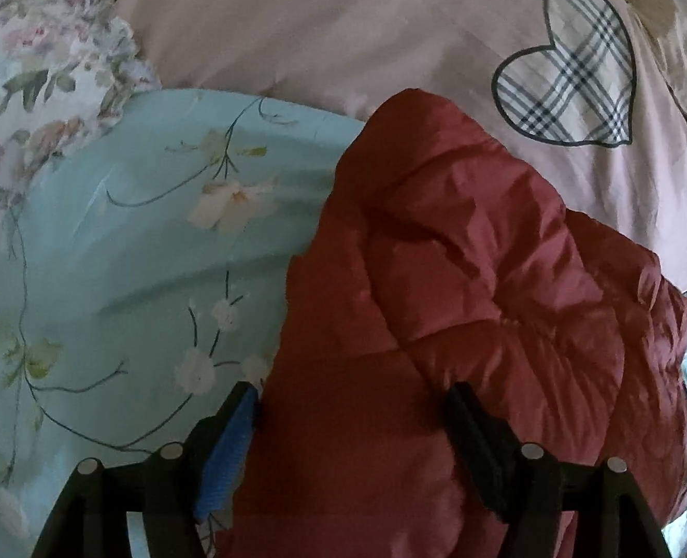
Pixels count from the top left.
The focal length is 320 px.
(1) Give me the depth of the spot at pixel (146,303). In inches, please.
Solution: 6.8 in
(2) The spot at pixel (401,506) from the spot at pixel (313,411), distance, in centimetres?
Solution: 4.4 cm
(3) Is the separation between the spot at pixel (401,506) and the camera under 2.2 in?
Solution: no
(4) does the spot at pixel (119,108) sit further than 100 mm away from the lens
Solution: yes
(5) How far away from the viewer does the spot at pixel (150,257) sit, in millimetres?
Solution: 188 mm
